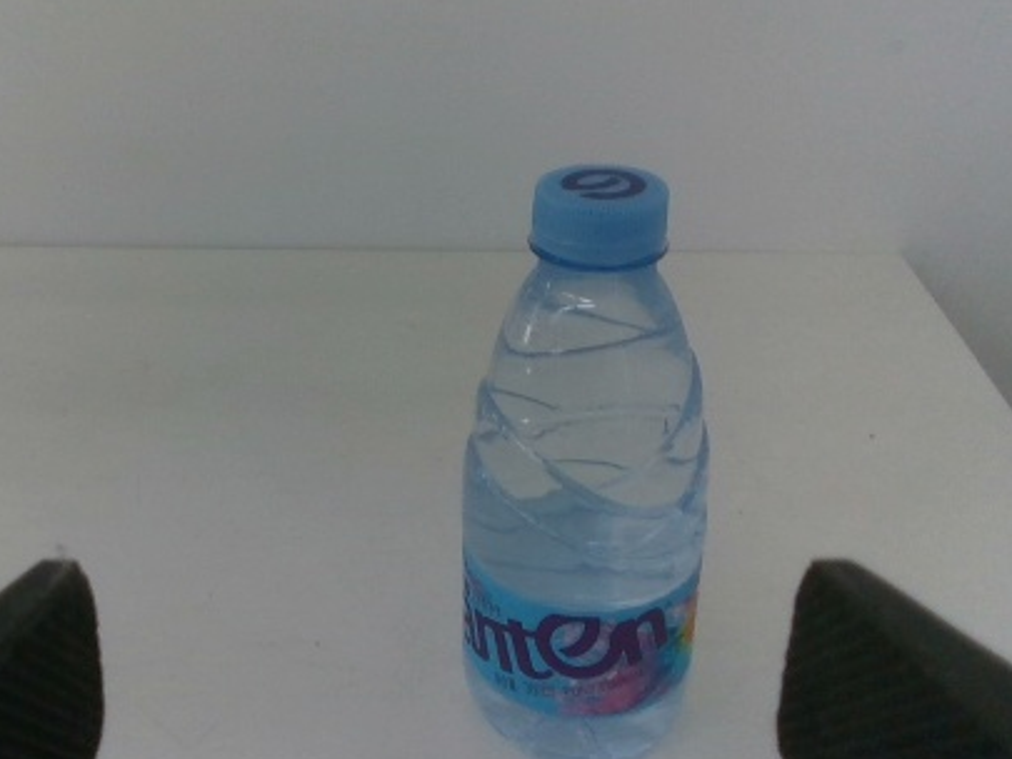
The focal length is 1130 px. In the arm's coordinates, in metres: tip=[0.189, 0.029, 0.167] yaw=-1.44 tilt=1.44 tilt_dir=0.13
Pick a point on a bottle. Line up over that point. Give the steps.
Bottle: at (585, 445)
Where the gripper would land: below the image
Gap right in the image: about 0.041 m
Gap up in the image: about 0.132 m
Image right, in the arm's axes = (cos(yaw), sin(yaw)) = (cos(-1.44), sin(-1.44)) = (0.130, -0.991)
Image up, in the arm's axes = (-sin(yaw), cos(yaw)) = (0.991, 0.130)
Move = gap right * image right + gap up * image up = 0.041 * (0.130, -0.991) + 0.132 * (0.991, 0.130) = (0.136, -0.023) m
New position = tip + move = (0.189, 0.029) + (0.136, -0.023) = (0.325, 0.006) m
Distance to move = sqrt(0.136^2 + (-0.023)^2) = 0.138 m
Lined up already (within 0.02 m)? 0.138 >= 0.02, so no
